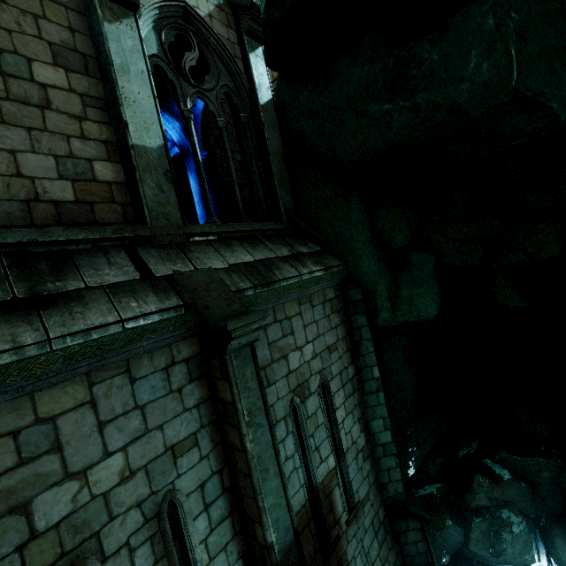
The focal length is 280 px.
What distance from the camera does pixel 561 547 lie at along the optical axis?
1109cm

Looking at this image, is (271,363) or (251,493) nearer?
(251,493)

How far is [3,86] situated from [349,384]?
7.79 meters

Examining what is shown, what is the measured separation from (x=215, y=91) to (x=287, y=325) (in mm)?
5315

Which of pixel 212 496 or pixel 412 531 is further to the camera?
pixel 412 531

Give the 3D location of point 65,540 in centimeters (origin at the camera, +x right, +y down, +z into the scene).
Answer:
(-211, 250, 275)

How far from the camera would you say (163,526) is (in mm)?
3381

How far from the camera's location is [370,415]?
7035mm

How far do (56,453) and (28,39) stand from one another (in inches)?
208

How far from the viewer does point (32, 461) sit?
8.70ft

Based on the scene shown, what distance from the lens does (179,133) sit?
8406mm

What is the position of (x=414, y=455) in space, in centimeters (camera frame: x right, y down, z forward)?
(501, 660, 1080)

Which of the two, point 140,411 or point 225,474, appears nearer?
point 140,411

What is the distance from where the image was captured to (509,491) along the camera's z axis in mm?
12094

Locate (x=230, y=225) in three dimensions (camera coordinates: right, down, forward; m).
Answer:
(-1.01, -1.11, 5.45)

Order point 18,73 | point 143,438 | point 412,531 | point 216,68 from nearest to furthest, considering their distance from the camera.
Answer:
point 143,438
point 18,73
point 216,68
point 412,531

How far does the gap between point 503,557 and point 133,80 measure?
1988 centimetres

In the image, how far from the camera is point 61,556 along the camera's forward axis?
107 inches

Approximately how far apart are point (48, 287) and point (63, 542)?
2.51 meters

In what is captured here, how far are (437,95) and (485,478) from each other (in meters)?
15.5

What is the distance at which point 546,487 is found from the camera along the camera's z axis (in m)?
11.9

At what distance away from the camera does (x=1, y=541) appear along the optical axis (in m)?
2.45

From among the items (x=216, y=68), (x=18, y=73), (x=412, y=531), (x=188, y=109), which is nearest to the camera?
(x=18, y=73)
